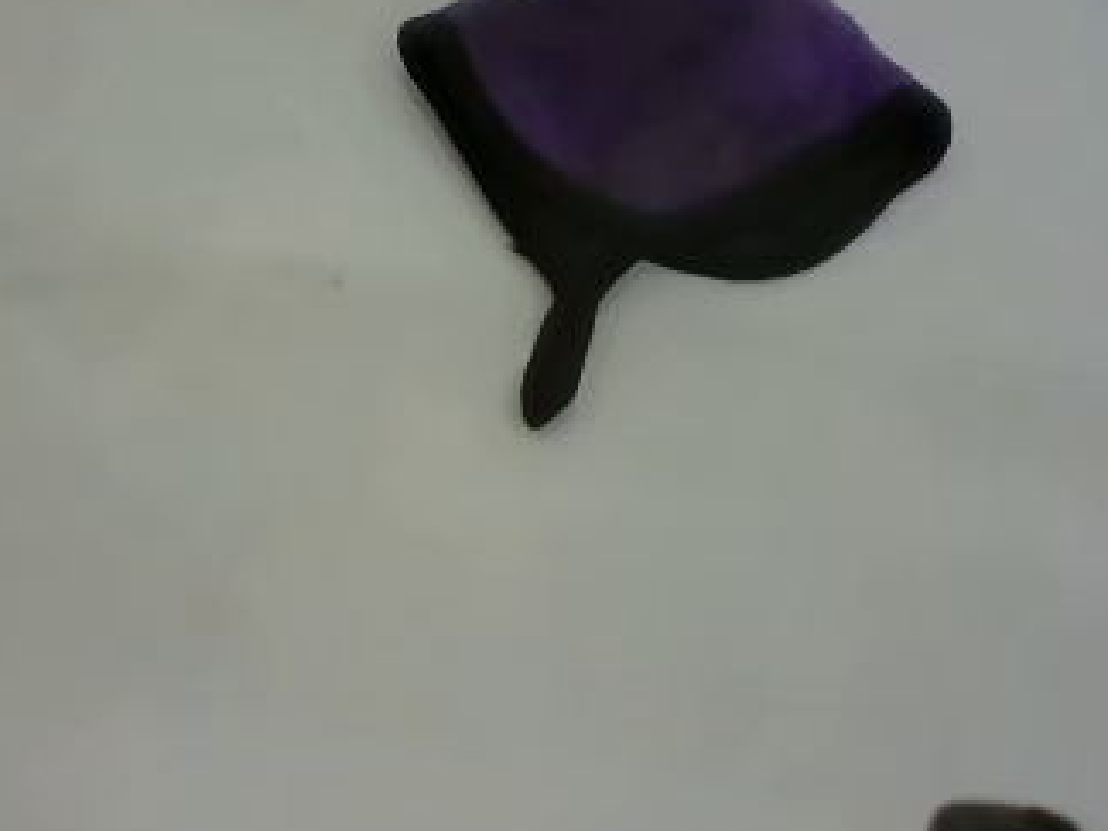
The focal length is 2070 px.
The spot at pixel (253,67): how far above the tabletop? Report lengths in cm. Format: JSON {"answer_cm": 0}
